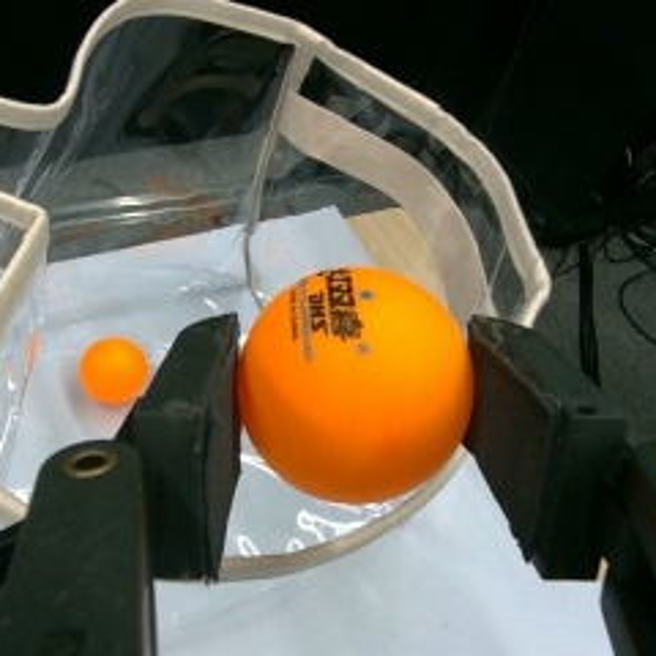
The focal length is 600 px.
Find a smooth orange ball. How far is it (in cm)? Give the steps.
Position in the image: (116, 362)
Endpoints: (114, 337), (114, 403)
Span in the image = 403 − 337 = 66 px
Physical span ≈ 3.9 cm
Depth = focal length × physical span ÷ span in the image = 600 × 3.9 ÷ 66 = 35.5 cm
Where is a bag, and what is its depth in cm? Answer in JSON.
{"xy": [230, 165], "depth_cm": 35.2}
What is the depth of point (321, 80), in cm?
29.3
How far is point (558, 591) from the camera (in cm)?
36.0
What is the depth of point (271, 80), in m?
0.30
